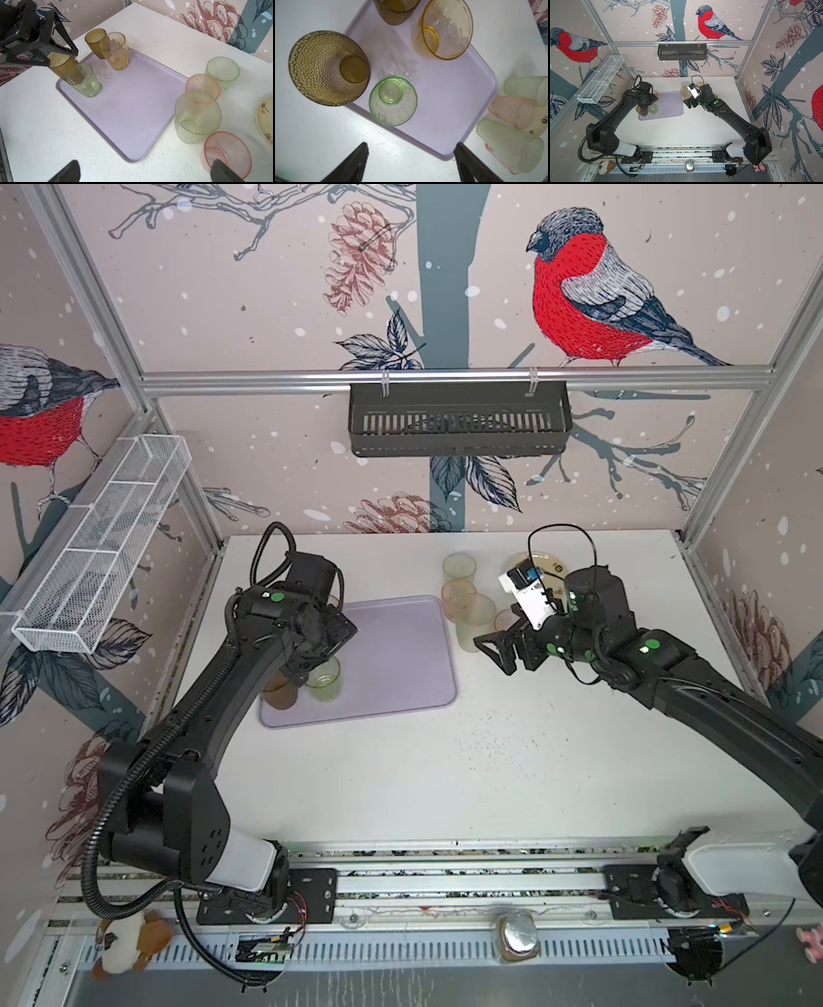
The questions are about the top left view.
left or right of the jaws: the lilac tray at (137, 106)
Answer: left
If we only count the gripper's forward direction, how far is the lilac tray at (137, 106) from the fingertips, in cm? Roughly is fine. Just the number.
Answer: 26
